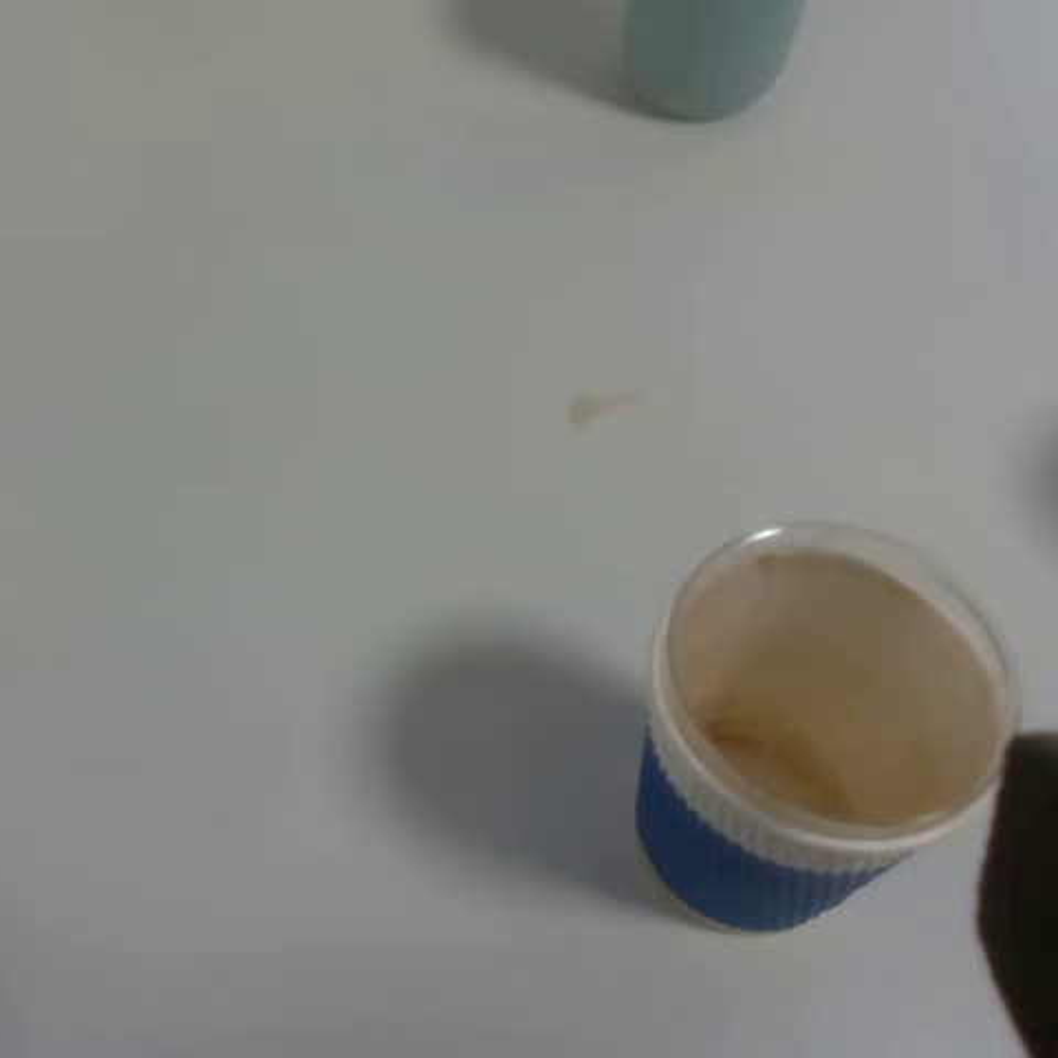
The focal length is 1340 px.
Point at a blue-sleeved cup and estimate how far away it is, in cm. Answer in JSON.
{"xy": [834, 699], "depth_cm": 31.7}
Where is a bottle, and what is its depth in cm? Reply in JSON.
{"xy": [702, 56], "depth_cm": 46.5}
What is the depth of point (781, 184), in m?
0.474
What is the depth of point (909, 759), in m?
0.299
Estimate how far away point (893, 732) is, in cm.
30.3
